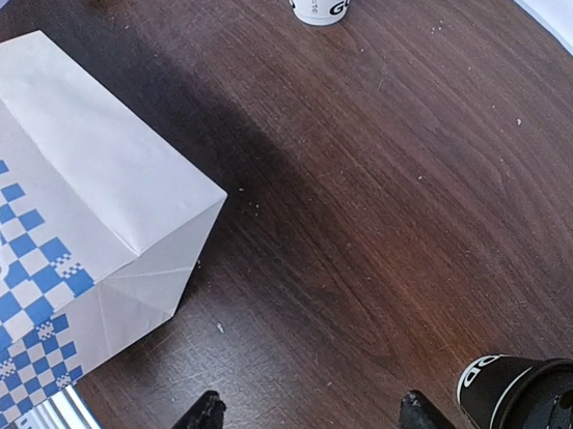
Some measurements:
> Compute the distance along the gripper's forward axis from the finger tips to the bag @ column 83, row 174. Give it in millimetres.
109 millimeters
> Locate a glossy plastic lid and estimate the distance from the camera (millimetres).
column 561, row 421, 155 millimeters
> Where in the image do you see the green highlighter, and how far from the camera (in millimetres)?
green highlighter not found
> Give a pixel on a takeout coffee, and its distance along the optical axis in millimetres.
column 535, row 407, 156 millimeters
